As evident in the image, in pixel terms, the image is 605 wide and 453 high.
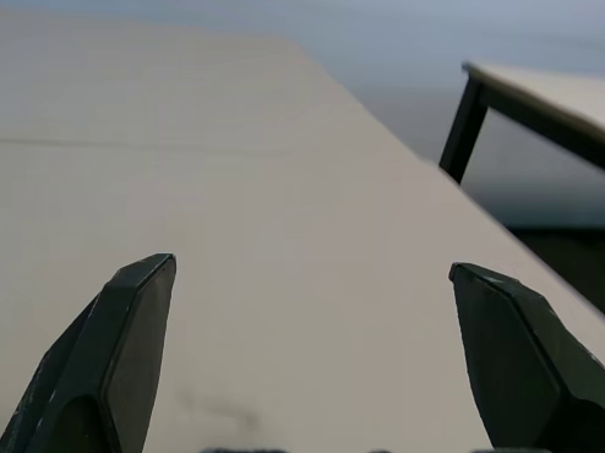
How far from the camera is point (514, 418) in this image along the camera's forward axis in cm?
9.2

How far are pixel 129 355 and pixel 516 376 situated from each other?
73 mm

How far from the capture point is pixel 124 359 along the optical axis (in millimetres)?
81

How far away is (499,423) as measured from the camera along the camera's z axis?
3.86 inches

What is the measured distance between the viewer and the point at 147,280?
3.92 inches

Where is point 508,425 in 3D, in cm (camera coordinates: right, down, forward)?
(4.0, 3.9, 9.4)

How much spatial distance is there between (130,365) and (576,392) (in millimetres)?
75

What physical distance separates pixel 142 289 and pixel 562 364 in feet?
0.256

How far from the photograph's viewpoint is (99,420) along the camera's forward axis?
0.242 feet

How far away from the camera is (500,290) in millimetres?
103

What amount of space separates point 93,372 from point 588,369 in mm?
82

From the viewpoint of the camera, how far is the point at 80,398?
71mm

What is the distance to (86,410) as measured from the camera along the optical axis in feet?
0.238

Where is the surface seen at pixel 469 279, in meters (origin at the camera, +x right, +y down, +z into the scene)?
(0.040, 0.013, 0.118)

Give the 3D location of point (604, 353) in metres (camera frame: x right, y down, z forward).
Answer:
(0.147, 0.062, 0.238)

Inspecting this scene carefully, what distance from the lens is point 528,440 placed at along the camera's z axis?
8.6 centimetres
